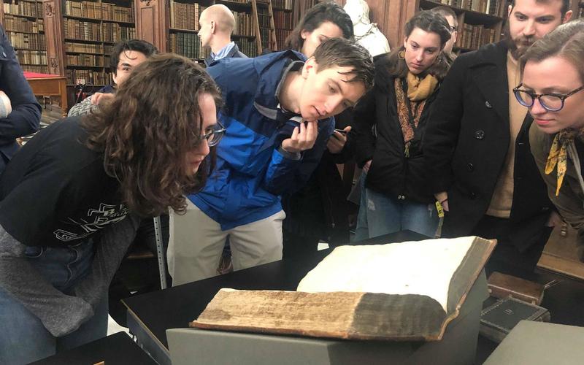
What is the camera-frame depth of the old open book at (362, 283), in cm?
51.9
